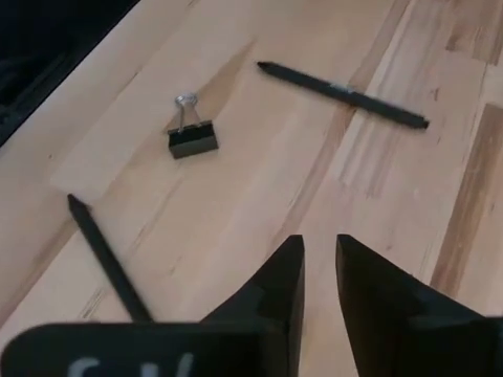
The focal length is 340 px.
Operator: Suppose the gripper grabbed at its current spot and missed the binder clip seen at [193, 140]; from the camera's view, was the binder clip seen at [193, 140] to the right or left of the miss?
Robot: left
Operator: Tap the binder clip seen at [193, 140] on its left side, camera view. Does the binder clip seen at [193, 140] end up closer or farther, relative to the black pen seen at [330, 89]?
Robot: closer
Operator: Starting at the middle of the photo, does the path to the black pen seen at [330, 89] head towards or away from the left border?
Robot: away from
